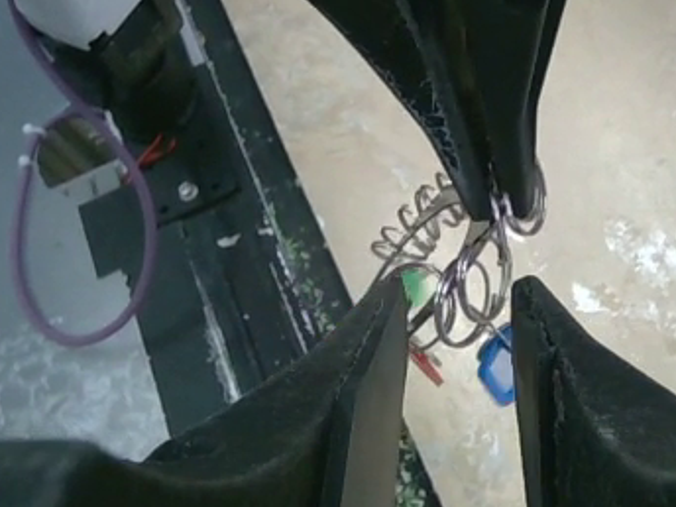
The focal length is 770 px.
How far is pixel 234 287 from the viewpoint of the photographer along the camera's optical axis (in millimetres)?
561

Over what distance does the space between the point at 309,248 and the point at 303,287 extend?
1.17 inches

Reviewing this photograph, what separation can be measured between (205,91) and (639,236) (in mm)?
359

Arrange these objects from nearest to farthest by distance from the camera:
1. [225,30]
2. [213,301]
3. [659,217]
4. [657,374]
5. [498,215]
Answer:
[498,215] → [657,374] → [659,217] → [213,301] → [225,30]

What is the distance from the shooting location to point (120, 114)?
0.589 metres

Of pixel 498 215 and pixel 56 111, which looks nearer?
pixel 498 215

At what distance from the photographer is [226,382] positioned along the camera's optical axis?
1.745 feet

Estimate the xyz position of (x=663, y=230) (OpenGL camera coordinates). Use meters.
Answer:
(0.222, 0.015, -0.504)

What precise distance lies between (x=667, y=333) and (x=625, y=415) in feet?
1.462

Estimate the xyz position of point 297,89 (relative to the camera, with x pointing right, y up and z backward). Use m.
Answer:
(-0.031, 0.131, -0.620)

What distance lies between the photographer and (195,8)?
67.7 cm

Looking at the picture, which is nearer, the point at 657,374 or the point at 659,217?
the point at 657,374

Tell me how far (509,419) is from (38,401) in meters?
0.316

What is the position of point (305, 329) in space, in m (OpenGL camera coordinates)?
(-0.020, -0.050, -0.538)

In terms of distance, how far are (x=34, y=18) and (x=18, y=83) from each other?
216mm

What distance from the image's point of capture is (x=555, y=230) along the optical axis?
523 mm

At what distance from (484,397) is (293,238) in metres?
0.178

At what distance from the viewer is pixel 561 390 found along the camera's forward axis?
3.29 inches

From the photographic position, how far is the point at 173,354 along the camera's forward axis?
549mm

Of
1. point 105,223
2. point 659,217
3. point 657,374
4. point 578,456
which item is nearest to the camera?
point 578,456

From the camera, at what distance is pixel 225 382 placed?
0.532 m

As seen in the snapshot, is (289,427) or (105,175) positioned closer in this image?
(289,427)

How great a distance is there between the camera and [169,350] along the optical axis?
55.1cm
